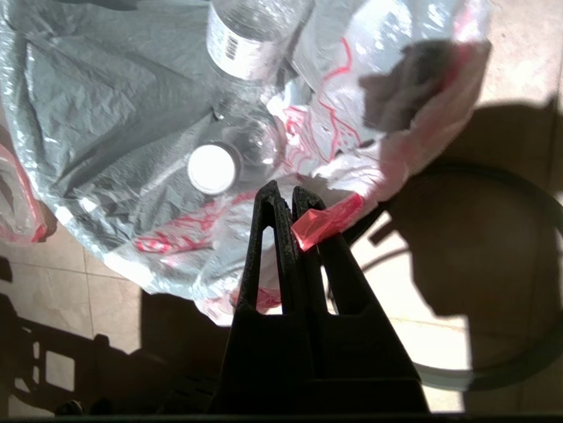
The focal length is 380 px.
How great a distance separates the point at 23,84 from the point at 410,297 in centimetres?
42.9

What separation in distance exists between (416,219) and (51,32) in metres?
0.384

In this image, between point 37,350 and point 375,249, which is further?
point 37,350

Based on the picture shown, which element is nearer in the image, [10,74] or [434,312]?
[10,74]

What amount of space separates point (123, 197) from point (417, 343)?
380mm

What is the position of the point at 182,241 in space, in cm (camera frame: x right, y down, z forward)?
(-6.4, 1.9, 23.8)

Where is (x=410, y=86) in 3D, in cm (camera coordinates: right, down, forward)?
(5.6, -5.5, 16.9)

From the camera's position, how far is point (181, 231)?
0.245 metres

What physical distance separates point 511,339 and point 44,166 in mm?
479

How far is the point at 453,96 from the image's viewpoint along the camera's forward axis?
0.530ft

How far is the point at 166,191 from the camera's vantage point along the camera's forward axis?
27.7cm

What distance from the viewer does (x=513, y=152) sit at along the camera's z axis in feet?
1.295

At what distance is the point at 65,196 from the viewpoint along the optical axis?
0.776 feet

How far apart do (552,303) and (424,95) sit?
1.176ft

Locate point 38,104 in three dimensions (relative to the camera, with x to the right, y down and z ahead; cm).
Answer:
(-15.8, -6.9, 23.6)

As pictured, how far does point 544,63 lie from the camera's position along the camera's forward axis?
373 millimetres

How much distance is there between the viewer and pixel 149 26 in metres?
0.258

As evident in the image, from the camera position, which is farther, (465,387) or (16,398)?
(16,398)

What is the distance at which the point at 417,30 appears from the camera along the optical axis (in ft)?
0.524

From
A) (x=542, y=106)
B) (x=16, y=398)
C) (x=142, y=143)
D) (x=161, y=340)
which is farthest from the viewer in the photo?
(x=16, y=398)

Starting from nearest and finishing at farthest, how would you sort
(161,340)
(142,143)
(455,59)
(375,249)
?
(455,59) → (142,143) → (375,249) → (161,340)

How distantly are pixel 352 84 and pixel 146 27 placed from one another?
159mm

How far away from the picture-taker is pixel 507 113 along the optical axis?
1.279 ft
